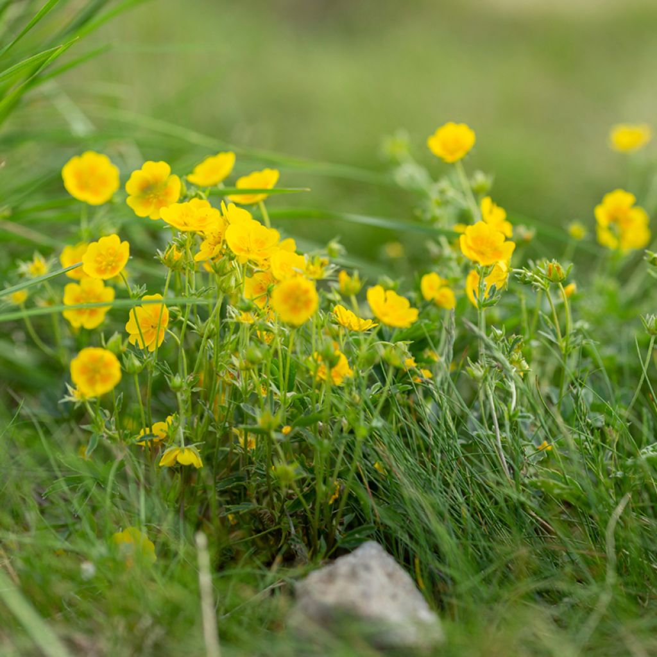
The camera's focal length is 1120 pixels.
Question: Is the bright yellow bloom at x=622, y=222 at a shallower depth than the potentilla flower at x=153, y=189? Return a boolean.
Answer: false

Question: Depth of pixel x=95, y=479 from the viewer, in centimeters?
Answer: approx. 39.6 centimeters

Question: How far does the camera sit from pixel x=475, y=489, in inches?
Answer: approx. 15.6 inches

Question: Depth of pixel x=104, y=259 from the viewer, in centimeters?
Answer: approx. 40.5 centimeters

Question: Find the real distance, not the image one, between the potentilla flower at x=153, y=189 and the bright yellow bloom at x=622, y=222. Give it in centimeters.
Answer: approx. 22.4 centimeters

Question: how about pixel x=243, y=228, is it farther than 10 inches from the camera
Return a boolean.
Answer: true

